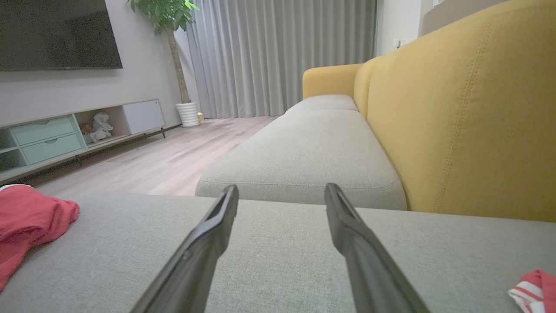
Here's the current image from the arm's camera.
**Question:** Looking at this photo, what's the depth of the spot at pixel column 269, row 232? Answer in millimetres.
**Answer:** 289 millimetres

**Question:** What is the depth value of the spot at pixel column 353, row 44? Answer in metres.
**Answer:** 3.104 metres

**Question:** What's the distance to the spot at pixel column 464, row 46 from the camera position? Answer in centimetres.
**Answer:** 33.9 centimetres

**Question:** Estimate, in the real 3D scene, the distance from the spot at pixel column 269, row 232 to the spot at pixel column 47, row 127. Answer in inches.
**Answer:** 89.4 inches

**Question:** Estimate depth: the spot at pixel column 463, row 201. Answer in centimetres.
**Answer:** 38.8 centimetres

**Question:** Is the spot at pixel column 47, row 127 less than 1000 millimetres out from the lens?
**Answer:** No

